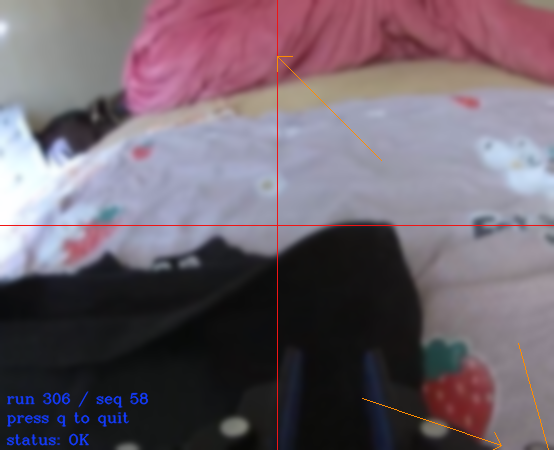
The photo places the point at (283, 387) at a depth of 8.9 cm.
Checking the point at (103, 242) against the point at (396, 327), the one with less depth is the point at (396, 327).
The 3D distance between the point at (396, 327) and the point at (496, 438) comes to 7.9 cm.
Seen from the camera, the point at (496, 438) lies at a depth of 11.6 cm.
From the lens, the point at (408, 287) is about 19.3 cm away.
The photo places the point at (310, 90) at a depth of 83.6 cm.
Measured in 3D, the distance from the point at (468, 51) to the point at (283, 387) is 110.8 cm.
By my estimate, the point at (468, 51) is 86.1 cm from the camera.
